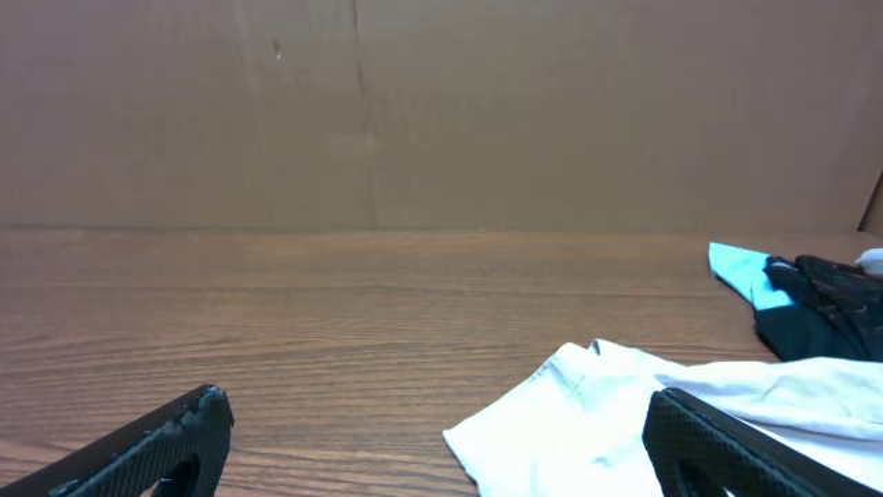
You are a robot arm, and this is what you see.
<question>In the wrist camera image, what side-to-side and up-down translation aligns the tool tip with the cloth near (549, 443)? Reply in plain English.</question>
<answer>Approximately 7.5 cm right and 17.5 cm down.</answer>
